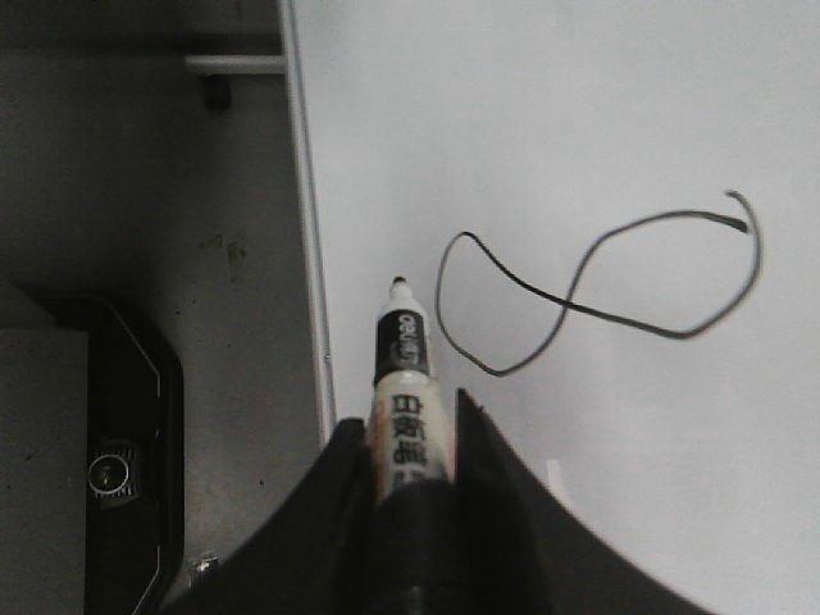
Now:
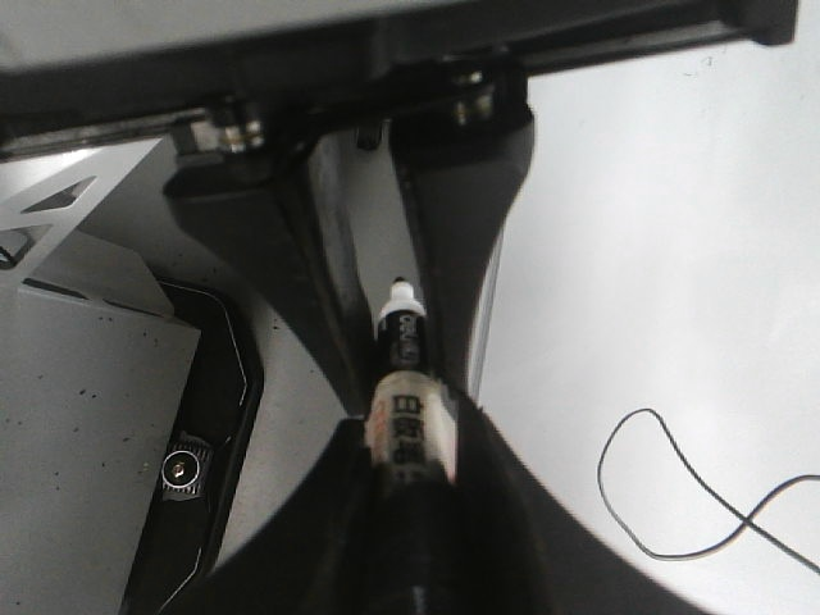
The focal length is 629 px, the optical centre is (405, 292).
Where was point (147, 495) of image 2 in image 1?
[79, 508]
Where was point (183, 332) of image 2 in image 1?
[65, 337]
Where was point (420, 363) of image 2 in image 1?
moved
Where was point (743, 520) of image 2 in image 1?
[564, 305]
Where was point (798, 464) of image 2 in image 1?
[597, 229]
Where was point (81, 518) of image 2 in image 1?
[1, 547]
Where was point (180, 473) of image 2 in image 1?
[107, 478]
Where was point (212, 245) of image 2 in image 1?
moved
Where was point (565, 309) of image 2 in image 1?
[380, 167]
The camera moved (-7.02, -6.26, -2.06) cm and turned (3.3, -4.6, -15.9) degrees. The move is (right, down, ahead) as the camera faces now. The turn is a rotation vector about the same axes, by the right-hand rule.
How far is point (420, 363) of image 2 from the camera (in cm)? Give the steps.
Match in image 1: it moved, so can't triangulate
Depth ≈ 15.0 cm
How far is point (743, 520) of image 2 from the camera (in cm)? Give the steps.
Match in image 1: (564, 305)
Lens distortion: small
Without the rotation = (564, 305) rotated by (-3.3, 4.6, 15.9) degrees = (604, 393)
Disparity in x = 604 − 743 = -139 px
Pixels from centre = 604 − 405 = 199 px
Depth = (focal length × move right − pixels from centre × move ahead) / disparity = (629 × (-7.02) − 199 × (-2.06)) / (-139) = (-4415.58 − (-409.94)) / (-139) = -4005.64 / (-139) = 28.8 cm
